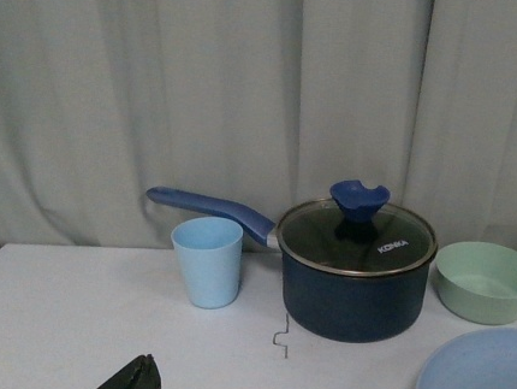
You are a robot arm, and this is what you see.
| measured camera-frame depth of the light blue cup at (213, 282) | 52 cm |
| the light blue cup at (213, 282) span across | 6 cm |
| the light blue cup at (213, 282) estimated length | 10 cm |
